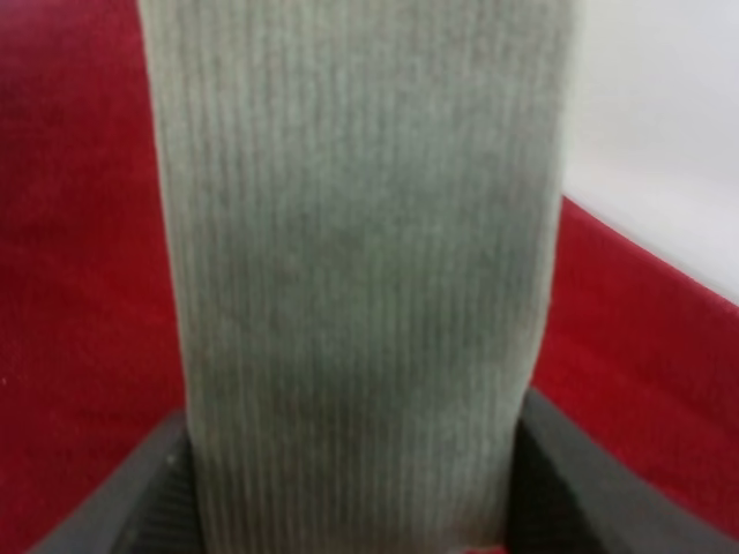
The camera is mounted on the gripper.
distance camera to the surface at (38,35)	507 millimeters.
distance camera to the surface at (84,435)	350 millimeters.
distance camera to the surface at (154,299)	397 millimeters.
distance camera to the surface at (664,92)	402 millimeters.
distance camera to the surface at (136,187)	445 millimeters.
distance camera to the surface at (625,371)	370 millimeters.
